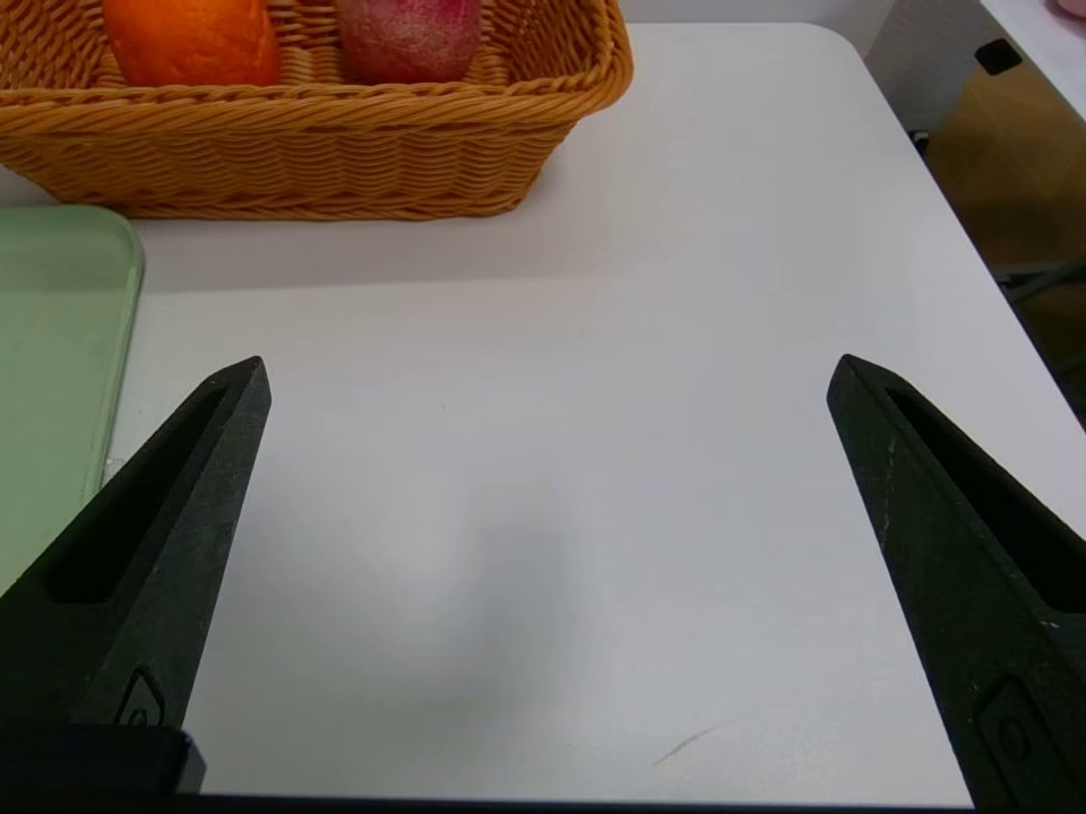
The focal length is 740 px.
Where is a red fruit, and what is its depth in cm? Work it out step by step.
Position in the image: (410, 37)
Edges: (342, 41), (477, 41)
Apparent size = 477 - 342 = 135 px
Actual size ≈ 6.6 cm
Depth = focal length · actual size / apparent size = 740 · 6.6 / 135 = 36.2 cm
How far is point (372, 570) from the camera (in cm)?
26.4
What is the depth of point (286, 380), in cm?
30.8
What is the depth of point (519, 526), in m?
0.277
